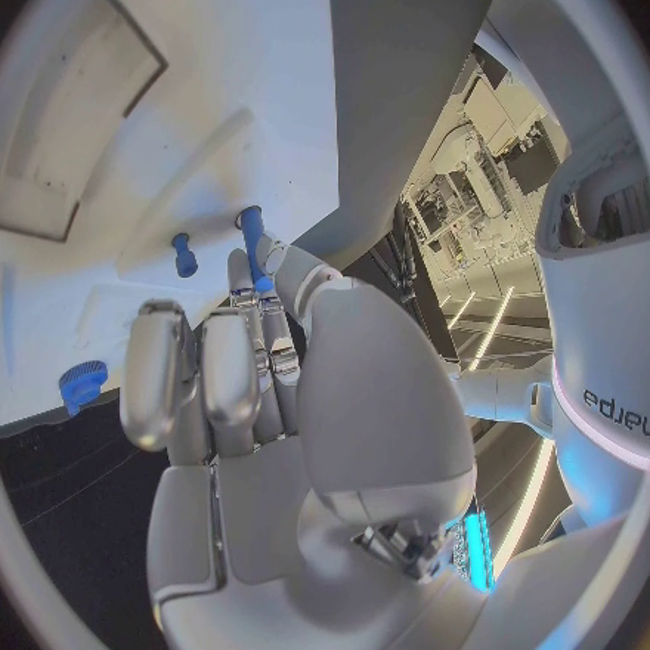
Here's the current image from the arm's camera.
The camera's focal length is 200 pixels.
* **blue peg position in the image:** 251,231
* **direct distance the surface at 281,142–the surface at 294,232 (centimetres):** 11.5
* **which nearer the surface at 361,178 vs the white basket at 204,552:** no white basket in this image
